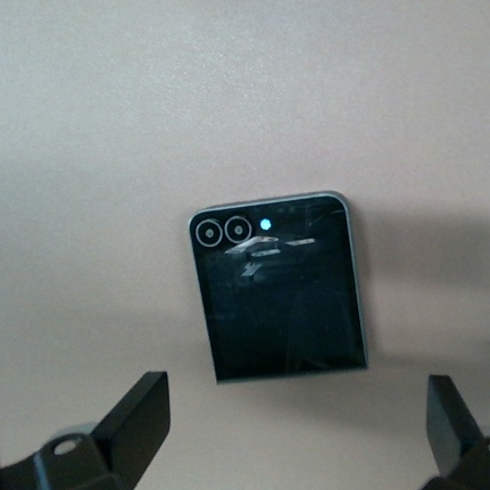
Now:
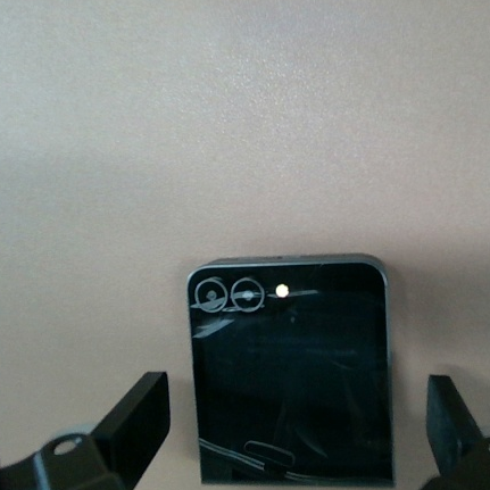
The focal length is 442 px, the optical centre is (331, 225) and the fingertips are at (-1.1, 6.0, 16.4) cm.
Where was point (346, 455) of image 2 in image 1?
[328, 351]
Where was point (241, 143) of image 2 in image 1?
[220, 109]
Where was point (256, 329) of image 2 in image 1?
[248, 257]
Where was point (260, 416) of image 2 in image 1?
[259, 328]
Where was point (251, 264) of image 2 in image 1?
[239, 205]
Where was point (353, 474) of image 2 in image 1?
[334, 365]
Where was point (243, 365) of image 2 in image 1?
[241, 287]
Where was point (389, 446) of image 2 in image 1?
[361, 338]
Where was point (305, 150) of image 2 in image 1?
[273, 110]
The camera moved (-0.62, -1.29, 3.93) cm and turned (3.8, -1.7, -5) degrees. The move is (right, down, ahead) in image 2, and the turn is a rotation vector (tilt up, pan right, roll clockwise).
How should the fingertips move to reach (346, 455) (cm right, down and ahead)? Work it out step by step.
Match in image 1: (328, 351)
Lens distortion: small
With the camera's turn undone = (328, 351) rotated by (-3.8, 1.7, 5) degrees = (329, 383)
Shift in y = 383 - 455 = -72 px
Pixels from centre = 383 - 225 = 158 px
Depth = (focal length × move down - pixels from centre × move ahead) / shift = (442 × (-1.29) - 158 × 3.93) / (-72) = (-570.18 - 620.94) / (-72) = -1191.12 / (-72) = 16.5 cm
Right of the camera = (x - centre x) × depth / focal length = (346 - 331) × 16.5 / 442 = 0.6 cm
Down from the camera = (y - centre y) × depth / focal length = (455 - 225) × 16.5 / 442 = 8.6 cm
From the fingertips = (right, down, depth) - fingertips = (0.6, 8.6, 16.5) - (-1.1, 6.0, 16.4) = (1.7, 2.6, 0.1) cm
Would closing now pinch that exact spot? no
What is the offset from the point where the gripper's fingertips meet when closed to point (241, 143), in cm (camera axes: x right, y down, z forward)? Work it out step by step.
Match in image 1: (220, 109)
Lens distortion: small, but the point shifts too little to triangulate reliably
Depth ≈ 16.6 cm
Right of the camera = (x - centre x) × depth / focal length = (241 - 331) × 16.6 / 442 = -3.4 cm
Down from the camera = (y - centre y) × depth / focal length = (143 - 225) × 16.6 / 442 = -3.1 cm
From the fingertips = (right, down, depth) - fingertips = (-3.4, -3.1, 16.6) - (-1.1, 6.0, 16.4) = (-2.3, -9.1, 0.2) cm
Would closing now pinch that exact spot? no
